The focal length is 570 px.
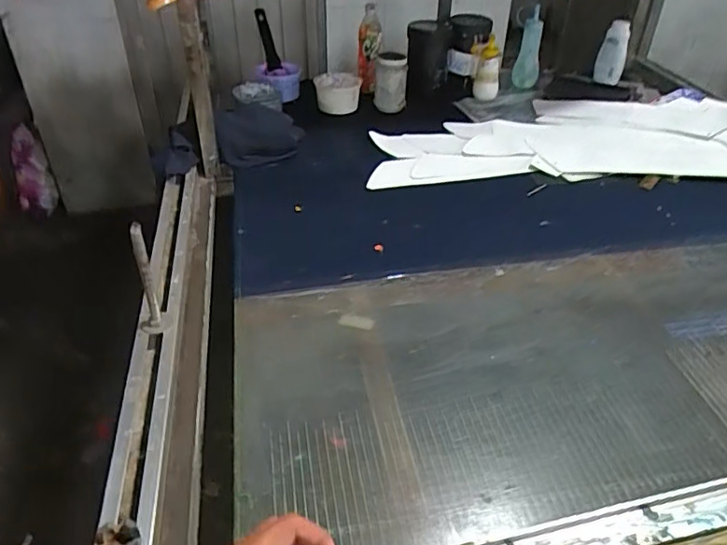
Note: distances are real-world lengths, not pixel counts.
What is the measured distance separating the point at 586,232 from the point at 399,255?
0.34 meters

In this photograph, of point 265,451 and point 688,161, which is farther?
point 688,161

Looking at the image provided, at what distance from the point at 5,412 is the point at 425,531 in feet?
5.76

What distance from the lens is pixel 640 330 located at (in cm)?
79.2

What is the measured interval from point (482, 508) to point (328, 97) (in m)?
1.17

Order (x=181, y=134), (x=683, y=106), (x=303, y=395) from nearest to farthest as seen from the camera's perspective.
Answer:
(x=303, y=395), (x=181, y=134), (x=683, y=106)

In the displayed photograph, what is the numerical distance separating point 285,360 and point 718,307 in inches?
24.94

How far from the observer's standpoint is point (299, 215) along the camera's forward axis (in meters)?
1.04

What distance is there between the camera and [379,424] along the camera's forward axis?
2.172 feet

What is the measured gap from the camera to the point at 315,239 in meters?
0.97

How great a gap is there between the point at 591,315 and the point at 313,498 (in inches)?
18.75

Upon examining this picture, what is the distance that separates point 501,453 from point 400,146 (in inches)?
32.84

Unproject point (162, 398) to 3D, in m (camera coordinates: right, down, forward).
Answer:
(-0.230, 0.144, 0.658)

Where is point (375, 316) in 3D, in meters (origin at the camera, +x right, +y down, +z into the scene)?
(0.017, 0.063, 0.816)

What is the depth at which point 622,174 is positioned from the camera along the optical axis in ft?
3.91

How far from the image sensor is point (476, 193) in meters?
1.13

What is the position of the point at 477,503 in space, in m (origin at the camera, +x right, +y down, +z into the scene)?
(0.115, 0.234, 0.580)

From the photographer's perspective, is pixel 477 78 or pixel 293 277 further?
pixel 477 78

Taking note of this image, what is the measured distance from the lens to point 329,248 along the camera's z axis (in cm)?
93.3

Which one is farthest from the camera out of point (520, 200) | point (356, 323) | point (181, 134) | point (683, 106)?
point (683, 106)

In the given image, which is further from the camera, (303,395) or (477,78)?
(477,78)

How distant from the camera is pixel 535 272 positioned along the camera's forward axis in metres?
0.91

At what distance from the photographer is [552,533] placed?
0.49 metres
